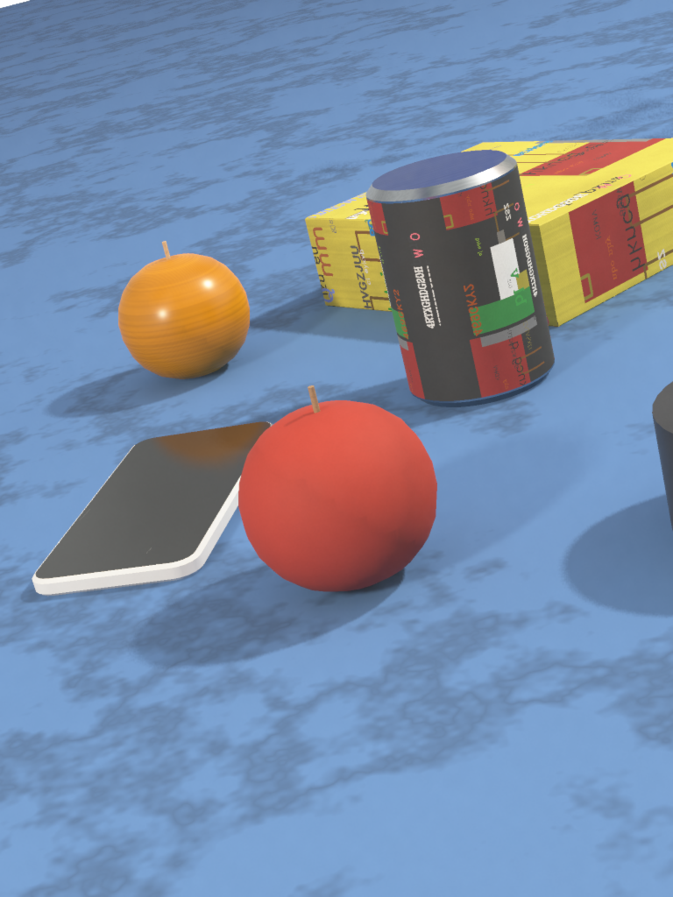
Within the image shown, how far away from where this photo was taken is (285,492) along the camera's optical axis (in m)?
0.601

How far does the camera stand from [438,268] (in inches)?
30.24

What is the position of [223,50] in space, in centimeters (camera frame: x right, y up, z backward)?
(-17.3, 60.6, -249.6)

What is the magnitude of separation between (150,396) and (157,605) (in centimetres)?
28.5

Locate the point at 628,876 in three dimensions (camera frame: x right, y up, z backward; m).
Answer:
(0.078, -0.114, -0.435)

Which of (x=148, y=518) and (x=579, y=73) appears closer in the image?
(x=148, y=518)

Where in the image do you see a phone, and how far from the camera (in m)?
(153, 513), 0.737 m

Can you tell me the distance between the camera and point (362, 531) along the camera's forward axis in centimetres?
59.9

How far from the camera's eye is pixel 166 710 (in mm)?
579

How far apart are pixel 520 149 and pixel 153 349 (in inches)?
11.39

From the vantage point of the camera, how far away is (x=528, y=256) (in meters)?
0.786

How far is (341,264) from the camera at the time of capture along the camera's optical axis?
0.995 meters

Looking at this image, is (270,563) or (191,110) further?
(191,110)

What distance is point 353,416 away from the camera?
0.613 meters

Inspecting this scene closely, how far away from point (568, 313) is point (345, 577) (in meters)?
0.321

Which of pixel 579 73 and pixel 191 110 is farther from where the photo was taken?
pixel 191 110

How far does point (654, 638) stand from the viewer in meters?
0.548

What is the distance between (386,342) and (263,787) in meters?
0.444
